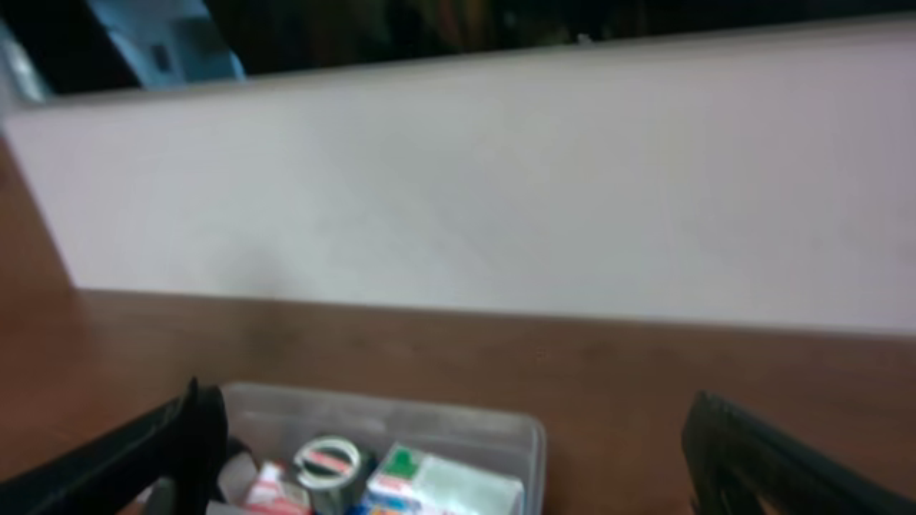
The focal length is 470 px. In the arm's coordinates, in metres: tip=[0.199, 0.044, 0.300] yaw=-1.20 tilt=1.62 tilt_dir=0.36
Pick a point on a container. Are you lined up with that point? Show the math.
Container: at (494, 441)
Going straight down, the gripper lands: below the image
Gap right in the image ≈ 0.001 m
Gap up in the image ≈ 0.243 m
Image right, in the arm's axes = (cos(yaw), sin(yaw)) = (cos(-1.20), sin(-1.20)) = (0.362, -0.932)
Image up, in the arm's axes = (-sin(yaw), cos(yaw)) = (0.932, 0.362)
Move = gap right × image right + gap up × image up = 0.001 × (0.362, -0.932) + 0.243 × (0.932, 0.362) = (0.227, 0.087) m
New position = tip + move = (0.199, 0.044) + (0.227, 0.087) = (0.426, 0.131) m
Distance to move = √(0.227² + 0.087²) = 0.243 m
Lined up (within 0.02 m)? 0.243 ≥ 0.02, so no
